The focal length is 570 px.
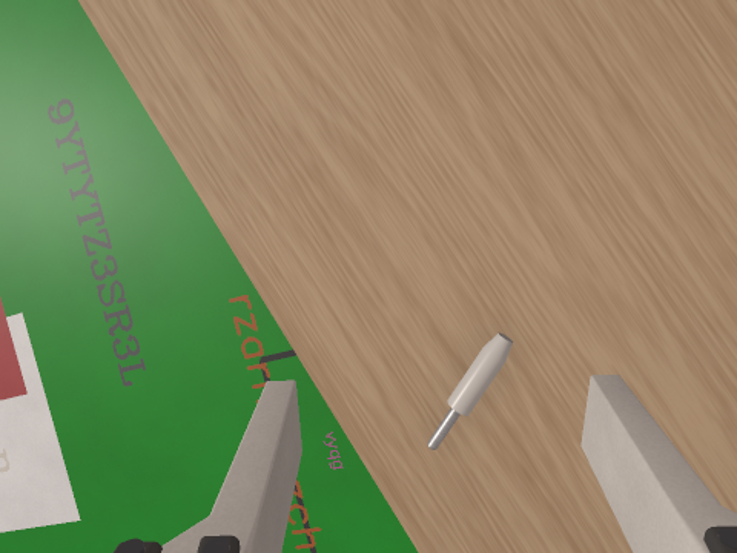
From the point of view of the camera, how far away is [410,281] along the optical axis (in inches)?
7.98

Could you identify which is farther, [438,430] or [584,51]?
[438,430]

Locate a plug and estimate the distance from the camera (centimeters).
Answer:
(473, 384), 19.0 centimeters

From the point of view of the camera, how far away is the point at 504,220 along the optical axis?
19.1 centimetres

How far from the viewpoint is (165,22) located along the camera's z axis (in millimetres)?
223

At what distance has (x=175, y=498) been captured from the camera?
0.243 metres

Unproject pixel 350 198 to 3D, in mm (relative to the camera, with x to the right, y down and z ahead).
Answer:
(-6, -28, 206)

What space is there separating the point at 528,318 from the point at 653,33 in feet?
0.319

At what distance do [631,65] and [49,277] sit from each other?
0.795 ft

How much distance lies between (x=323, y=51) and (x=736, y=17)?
13.1cm

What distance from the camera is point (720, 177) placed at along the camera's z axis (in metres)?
0.170

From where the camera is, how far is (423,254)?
20.0cm

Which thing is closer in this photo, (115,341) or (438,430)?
(438,430)

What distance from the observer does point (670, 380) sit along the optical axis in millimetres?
179

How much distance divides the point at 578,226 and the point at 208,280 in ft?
0.461

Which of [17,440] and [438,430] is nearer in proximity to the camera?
[438,430]

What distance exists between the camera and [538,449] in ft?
0.638

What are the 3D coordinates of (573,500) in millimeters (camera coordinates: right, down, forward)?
(70, 77, 192)
